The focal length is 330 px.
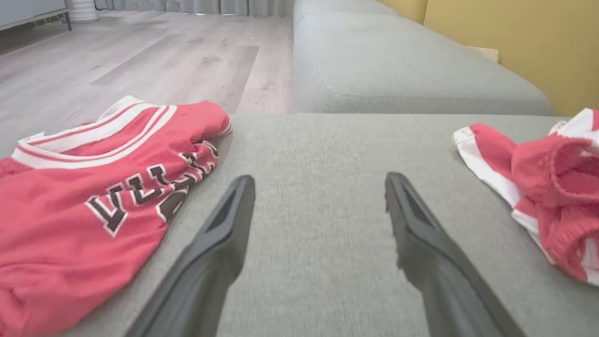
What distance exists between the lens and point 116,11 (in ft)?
11.65

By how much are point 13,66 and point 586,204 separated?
2512 millimetres

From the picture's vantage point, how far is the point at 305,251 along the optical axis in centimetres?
25.2

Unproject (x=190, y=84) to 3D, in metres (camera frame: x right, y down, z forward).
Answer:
(-0.544, -0.424, 1.669)

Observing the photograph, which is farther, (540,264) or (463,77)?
(463,77)

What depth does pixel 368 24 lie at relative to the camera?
3.855 feet

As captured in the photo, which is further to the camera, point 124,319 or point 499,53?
point 499,53

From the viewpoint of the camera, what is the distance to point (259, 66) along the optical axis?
1989 mm

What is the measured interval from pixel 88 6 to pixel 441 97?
11.092 feet

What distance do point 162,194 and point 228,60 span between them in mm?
1938

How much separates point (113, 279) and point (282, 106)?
130.0 cm

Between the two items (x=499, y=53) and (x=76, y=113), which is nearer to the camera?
(x=499, y=53)

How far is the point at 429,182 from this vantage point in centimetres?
32.3

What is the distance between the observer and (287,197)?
0.30 meters

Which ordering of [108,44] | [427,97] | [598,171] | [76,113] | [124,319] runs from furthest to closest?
[108,44] → [76,113] → [427,97] → [598,171] → [124,319]

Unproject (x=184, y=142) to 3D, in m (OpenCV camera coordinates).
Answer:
(-0.104, -0.024, 0.305)

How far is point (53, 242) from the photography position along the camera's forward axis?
0.750 feet

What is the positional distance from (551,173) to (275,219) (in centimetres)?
21.0

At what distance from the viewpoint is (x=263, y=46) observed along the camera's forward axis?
2417 mm

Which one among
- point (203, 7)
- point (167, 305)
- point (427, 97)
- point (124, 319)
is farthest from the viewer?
point (203, 7)

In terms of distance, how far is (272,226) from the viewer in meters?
0.27

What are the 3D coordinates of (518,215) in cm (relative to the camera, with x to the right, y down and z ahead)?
(18.6, 4.1, 26.9)

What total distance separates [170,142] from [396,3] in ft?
6.86
